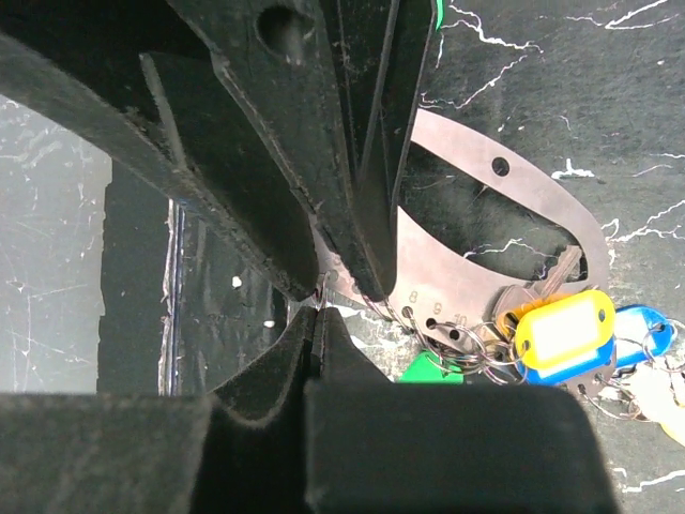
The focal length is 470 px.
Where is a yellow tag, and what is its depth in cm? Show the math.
Position in the image: (565, 329)
Edges: (555, 302), (576, 357)
Size in the image = sqrt((576 - 555)**2 + (357 - 302)**2) = 59 px
Actual size ~ 2.1 cm
Depth = focal length * actual size / size in the image = 470 * 2.1 / 59 = 16.7 cm
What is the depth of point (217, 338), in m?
0.26
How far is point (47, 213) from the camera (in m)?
0.30
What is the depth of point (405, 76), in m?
0.11
